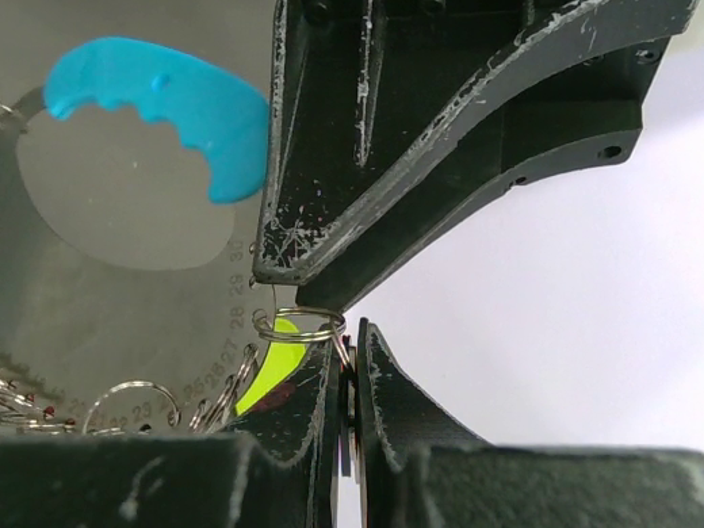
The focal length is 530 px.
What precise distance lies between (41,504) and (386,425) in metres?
0.06

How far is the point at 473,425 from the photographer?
2.397ft

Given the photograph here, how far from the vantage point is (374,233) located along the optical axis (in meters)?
0.16

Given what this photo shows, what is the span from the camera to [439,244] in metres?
0.85

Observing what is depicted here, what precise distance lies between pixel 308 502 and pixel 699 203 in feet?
2.68

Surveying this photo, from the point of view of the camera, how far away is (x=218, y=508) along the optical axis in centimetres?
3.2

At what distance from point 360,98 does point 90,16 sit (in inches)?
17.19

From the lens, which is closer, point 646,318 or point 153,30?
point 153,30

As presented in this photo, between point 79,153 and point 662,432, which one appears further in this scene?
point 662,432

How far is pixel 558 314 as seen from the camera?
0.73 m

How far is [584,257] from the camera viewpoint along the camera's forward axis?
29.31 inches

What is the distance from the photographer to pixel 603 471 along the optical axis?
0.03 meters

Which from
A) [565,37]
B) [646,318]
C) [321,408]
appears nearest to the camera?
[321,408]

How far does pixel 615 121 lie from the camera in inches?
6.32

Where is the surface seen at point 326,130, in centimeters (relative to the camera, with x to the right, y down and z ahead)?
(-0.6, -3.4, 13.4)

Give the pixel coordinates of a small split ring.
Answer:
[298,328]

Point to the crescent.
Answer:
(163,104)

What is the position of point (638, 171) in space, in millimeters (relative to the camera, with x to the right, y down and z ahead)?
(414, -134, 752)

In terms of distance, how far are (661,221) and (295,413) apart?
0.77 m
